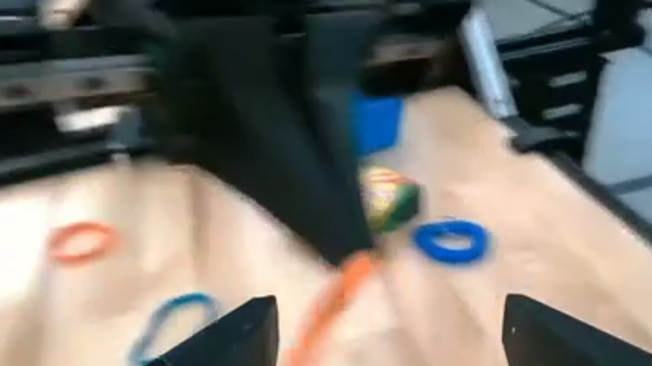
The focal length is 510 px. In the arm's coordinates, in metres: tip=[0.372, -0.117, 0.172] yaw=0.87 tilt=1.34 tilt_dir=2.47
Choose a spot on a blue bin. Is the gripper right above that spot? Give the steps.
Blue bin: pixel (378, 112)
Where the gripper would land: below the picture
Error right in the picture: about 0.004 m
Error up in the picture: about 0.402 m
Picture right, in the arm's axes = (cos(yaw), sin(yaw)) = (cos(0.87), sin(0.87)) = (0.645, 0.764)
Picture up, in the arm's axes = (-sin(yaw), cos(yaw)) = (-0.764, 0.645)
Move = error right * picture right + error up * picture up = 0.004 * (0.645, 0.764) + 0.402 * (-0.764, 0.645) = (-0.305, 0.262) m
New position = tip + move = (0.372, -0.117) + (-0.305, 0.262) = (0.067, 0.145) m
Length of the move = sqrt((-0.305)^2 + 0.262^2) = 0.402 m
Lined up (within 0.02 m)? 0.402 >= 0.02, so no
